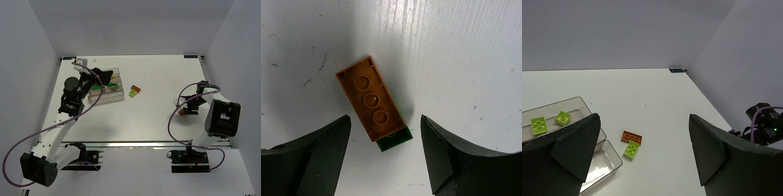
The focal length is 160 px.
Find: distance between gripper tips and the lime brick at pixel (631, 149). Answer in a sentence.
It measures 350mm.
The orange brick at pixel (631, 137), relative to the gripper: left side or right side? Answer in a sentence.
The answer is left.
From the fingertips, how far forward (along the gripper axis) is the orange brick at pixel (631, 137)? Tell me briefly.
Looks like 148mm.
